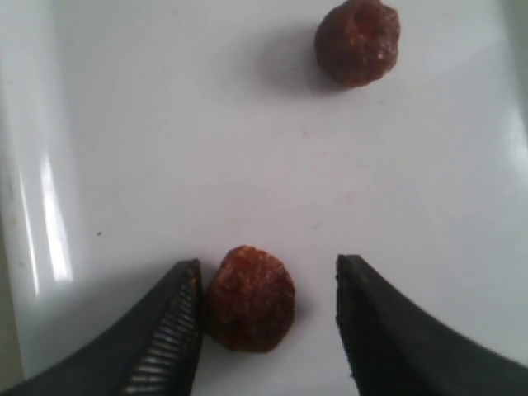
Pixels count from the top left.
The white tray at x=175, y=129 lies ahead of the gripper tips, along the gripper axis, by 2.9 centimetres.
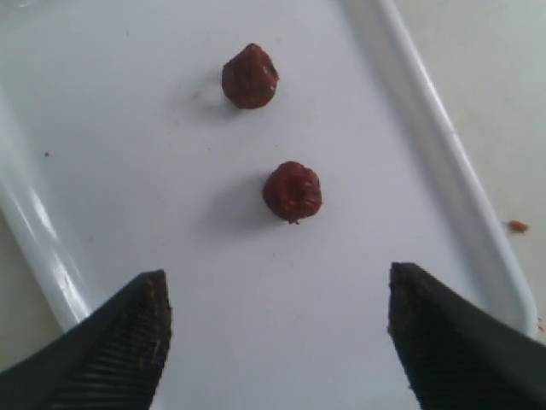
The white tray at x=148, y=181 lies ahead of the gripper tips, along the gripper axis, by 7.9 centimetres.
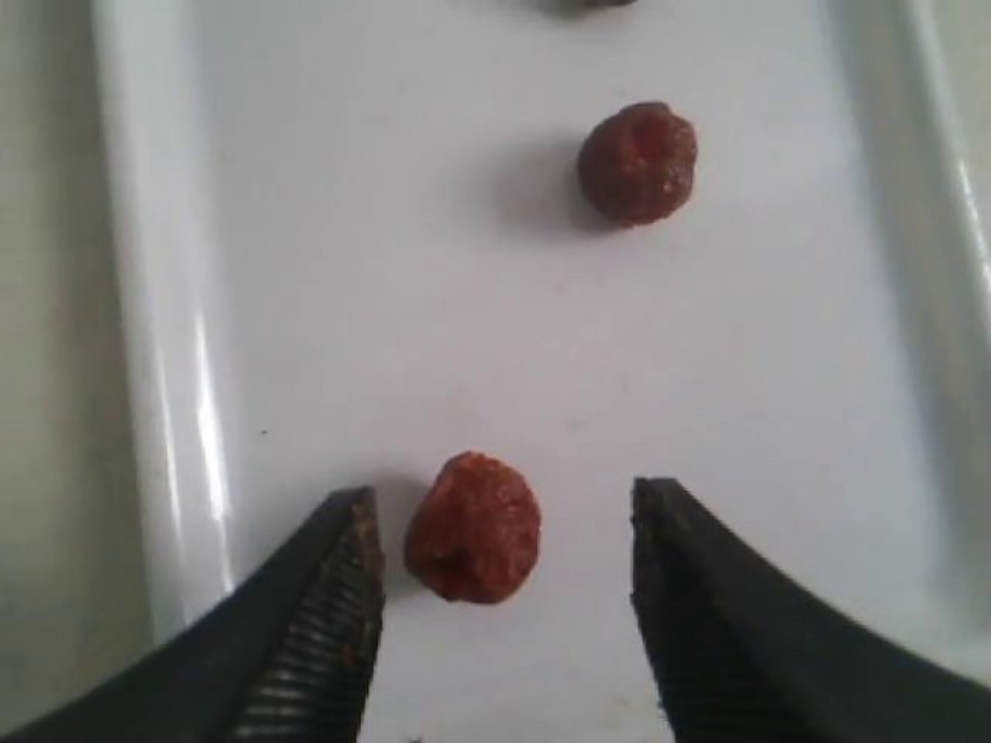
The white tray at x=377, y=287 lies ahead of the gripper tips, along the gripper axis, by 6.6 centimetres.
